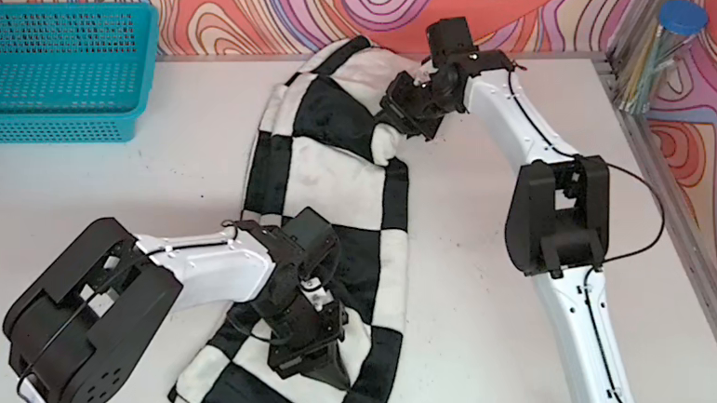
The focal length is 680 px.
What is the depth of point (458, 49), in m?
0.955
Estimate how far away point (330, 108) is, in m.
1.113
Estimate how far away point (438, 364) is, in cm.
88.5
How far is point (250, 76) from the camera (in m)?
1.261
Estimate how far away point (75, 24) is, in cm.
118.4
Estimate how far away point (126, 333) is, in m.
0.504
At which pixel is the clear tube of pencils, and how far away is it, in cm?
(680, 20), 102.0 cm
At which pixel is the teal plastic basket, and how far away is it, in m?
(9, 74), 1.202 m
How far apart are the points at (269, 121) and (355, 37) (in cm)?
24.8
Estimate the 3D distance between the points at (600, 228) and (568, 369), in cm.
15.2
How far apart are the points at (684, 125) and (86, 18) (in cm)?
100.0
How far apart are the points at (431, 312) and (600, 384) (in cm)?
25.6
